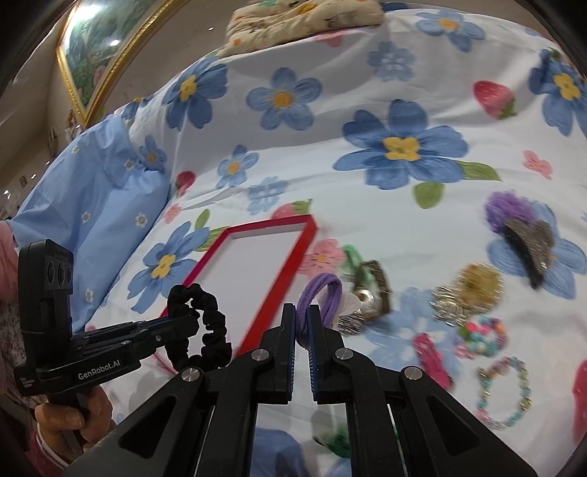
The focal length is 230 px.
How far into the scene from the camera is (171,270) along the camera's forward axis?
0.46m

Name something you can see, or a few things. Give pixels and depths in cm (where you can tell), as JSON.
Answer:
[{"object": "purple hair tie", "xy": [323, 290]}, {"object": "watch", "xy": [374, 290]}, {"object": "tray", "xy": [293, 252], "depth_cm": 29.7}, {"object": "scrunchie", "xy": [209, 322], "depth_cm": 18.9}, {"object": "blue pillow", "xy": [95, 190]}]

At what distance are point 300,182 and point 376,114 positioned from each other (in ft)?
0.77

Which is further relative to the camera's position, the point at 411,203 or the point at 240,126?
the point at 240,126

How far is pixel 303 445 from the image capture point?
0.421ft

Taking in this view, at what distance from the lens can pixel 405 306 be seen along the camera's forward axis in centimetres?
20.6

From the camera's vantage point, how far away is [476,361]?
0.13 meters

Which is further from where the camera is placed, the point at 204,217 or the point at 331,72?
the point at 204,217

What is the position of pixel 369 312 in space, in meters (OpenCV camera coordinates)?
(0.072, 0.061, 0.214)

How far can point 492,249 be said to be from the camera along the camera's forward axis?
0.635ft

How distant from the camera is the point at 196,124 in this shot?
20.90 inches

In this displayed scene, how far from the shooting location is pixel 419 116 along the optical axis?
376mm

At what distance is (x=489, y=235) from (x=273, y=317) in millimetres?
293

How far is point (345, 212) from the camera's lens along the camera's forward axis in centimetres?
34.4

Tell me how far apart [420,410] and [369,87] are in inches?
21.49

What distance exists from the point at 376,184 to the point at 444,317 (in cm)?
25.3

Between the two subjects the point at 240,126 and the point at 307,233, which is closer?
the point at 307,233

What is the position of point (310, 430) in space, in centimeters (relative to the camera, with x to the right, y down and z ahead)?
(1.1, 15.2, 14.8)
